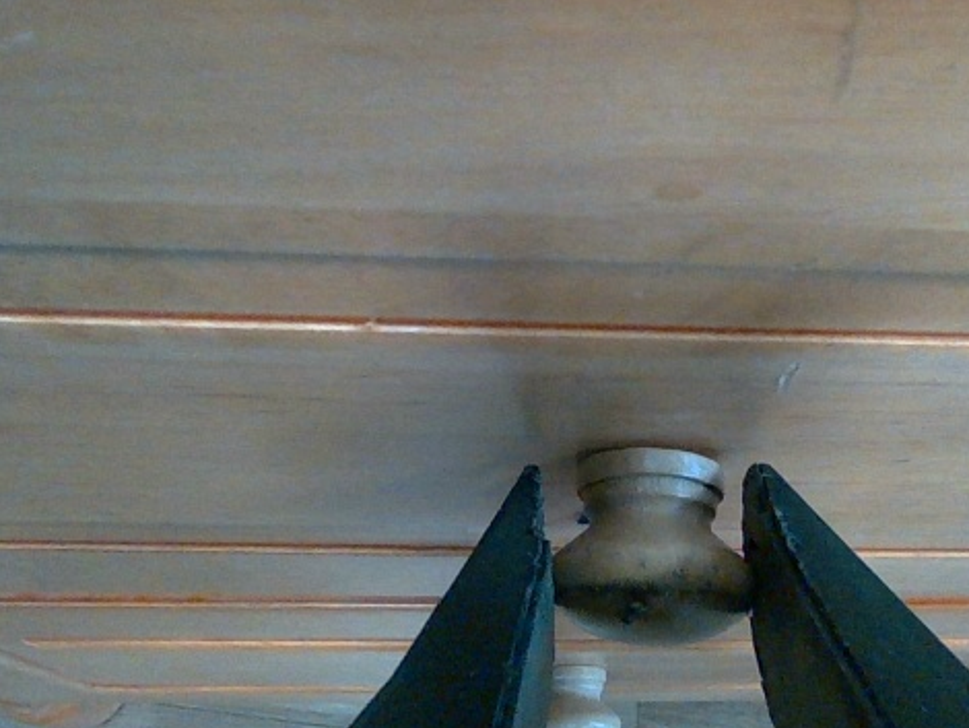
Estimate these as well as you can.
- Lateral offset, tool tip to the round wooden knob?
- Right: 0.2 cm
